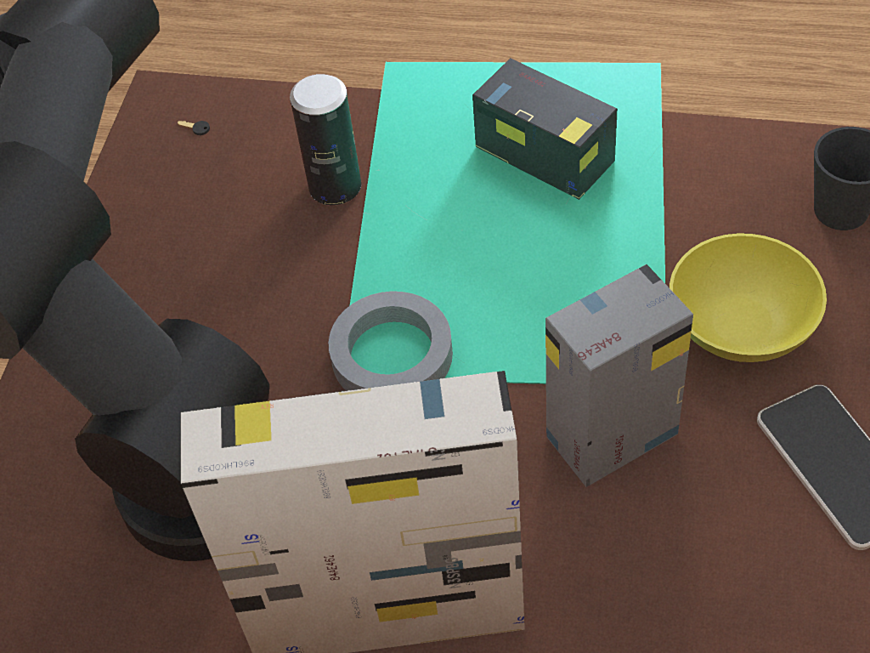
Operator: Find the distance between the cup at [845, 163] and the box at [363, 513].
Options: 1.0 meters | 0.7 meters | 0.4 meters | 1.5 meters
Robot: 0.7 meters
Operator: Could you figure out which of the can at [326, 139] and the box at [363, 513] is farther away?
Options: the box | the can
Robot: the can
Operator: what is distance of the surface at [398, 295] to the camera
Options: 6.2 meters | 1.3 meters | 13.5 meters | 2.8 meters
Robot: 1.3 meters
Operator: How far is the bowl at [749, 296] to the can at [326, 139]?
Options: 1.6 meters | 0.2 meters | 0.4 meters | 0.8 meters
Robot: 0.4 meters
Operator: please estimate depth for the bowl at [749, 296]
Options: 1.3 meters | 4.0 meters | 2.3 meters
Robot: 1.3 meters
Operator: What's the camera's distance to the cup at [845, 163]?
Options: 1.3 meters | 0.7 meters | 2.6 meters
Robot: 1.3 meters
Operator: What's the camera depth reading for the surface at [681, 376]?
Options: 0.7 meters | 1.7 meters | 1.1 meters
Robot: 1.1 meters
